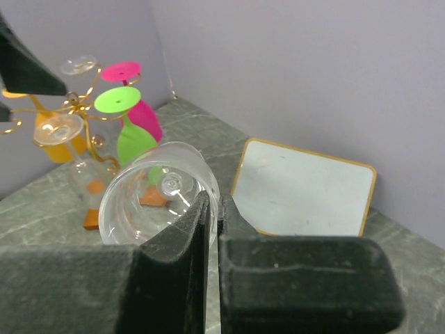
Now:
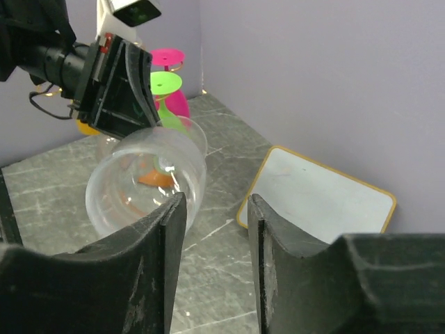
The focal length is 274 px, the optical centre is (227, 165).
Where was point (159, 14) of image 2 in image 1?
moved
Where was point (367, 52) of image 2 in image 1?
[321, 31]
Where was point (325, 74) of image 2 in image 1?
[286, 60]
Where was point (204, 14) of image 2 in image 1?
[159, 19]
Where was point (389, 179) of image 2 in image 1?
[365, 151]
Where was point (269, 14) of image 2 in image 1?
[221, 9]
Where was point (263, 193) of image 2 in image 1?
[247, 187]
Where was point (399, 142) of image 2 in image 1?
[368, 115]
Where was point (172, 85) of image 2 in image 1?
[130, 100]
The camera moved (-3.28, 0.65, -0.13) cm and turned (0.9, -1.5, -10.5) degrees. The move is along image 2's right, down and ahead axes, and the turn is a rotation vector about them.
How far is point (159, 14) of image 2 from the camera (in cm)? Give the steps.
Match in image 1: it moved, so can't triangulate
Estimated depth ~ 29.3 cm
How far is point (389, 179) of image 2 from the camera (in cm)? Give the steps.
Match in image 1: (365, 151)
Lens distortion: small
With the camera's turn undone = (365, 151) rotated by (-0.9, 1.5, 10.5) degrees = (374, 182)
Disparity in x = 374 - 389 = -15 px
Pixels from centre = 374 - 227 = 147 px
Depth = (focal length * move right - pixels from centre * move ahead) / disparity = (274 * (-3.28) - 147 * (-0.13)) / (-15) = (-898.72 - (-19.11)) / (-15) = -879.61 / (-15) = 58.6 cm
